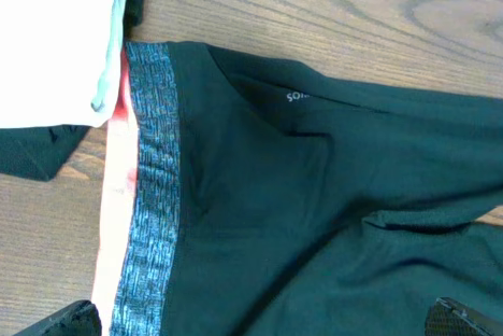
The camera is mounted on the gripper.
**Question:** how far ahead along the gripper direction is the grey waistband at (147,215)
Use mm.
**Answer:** 172 mm

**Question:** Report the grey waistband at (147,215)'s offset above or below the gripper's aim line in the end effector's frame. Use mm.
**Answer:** 66 mm down

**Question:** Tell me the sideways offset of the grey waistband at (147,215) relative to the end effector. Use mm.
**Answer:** 93 mm left

